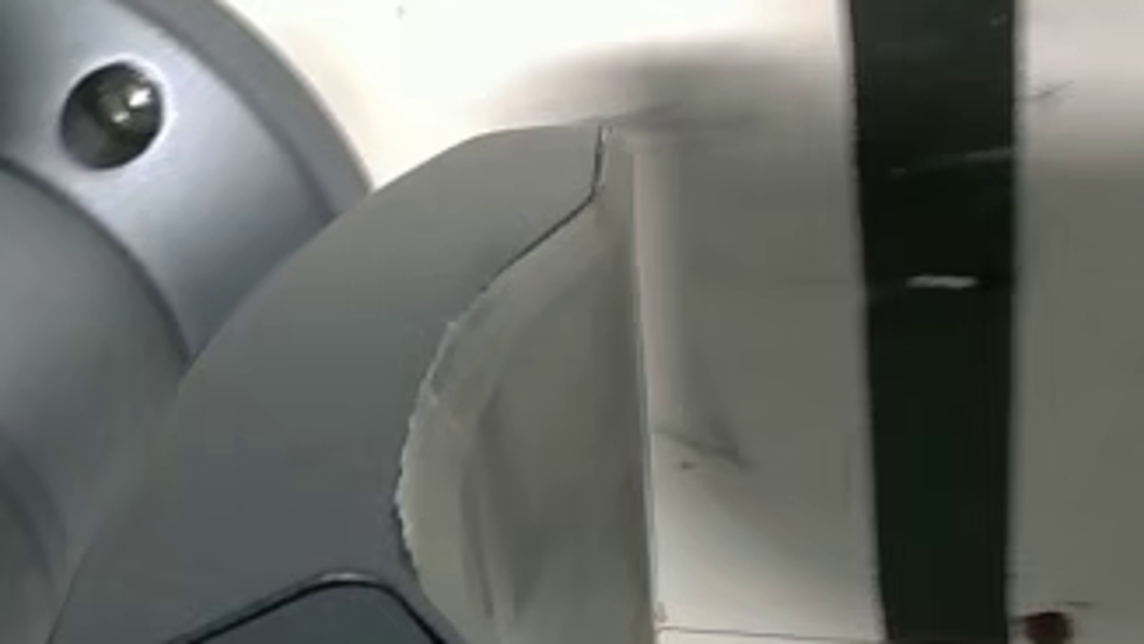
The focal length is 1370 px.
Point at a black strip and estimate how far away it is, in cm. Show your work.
Location: (932, 96)
Opposite edges: (853, 115), (1014, 117)
Size in the image = √((1014 − 853)² + (117 − 115)²) = 161 px
Actual size ≈ 1.9 cm
Distance from the camera = focal length × actual size ÷ size in the image = 1370 × 1.9 ÷ 161 = 16.2 cm
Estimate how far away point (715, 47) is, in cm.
16.4
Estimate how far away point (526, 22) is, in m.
0.167
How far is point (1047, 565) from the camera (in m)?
0.200
